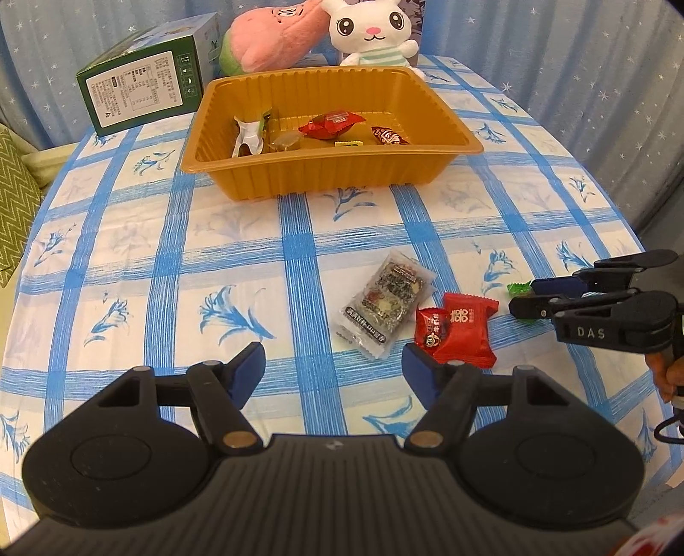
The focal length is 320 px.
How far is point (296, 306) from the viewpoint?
0.245 metres

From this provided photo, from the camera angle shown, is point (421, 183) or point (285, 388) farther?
point (421, 183)

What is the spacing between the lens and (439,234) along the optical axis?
0.953 ft

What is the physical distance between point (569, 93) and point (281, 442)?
1031mm

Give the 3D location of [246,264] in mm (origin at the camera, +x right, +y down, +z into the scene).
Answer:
(-75, -5, 265)

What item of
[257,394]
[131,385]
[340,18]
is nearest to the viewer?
[131,385]

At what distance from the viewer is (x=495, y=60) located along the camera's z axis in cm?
58.8

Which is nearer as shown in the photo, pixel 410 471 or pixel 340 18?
pixel 410 471

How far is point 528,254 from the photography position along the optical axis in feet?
0.922

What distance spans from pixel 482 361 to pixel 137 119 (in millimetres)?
546

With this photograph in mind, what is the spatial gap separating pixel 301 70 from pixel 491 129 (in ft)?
0.949

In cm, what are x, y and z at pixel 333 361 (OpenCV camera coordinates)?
(0.0, 6.4, 22.1)

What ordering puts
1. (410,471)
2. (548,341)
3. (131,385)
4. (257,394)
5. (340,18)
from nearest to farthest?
(410,471), (131,385), (257,394), (548,341), (340,18)

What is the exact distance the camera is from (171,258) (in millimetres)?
265

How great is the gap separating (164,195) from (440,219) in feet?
0.967

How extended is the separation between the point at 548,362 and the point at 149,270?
1.183 ft

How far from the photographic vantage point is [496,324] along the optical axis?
0.239 meters

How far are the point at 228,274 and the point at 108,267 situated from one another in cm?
13.3

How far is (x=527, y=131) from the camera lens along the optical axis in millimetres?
420

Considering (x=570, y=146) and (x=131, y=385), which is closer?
(x=131, y=385)

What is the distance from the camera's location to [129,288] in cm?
24.5

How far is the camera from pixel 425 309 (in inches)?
8.75

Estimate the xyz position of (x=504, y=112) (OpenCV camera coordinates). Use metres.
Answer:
(0.298, -0.276, 0.449)
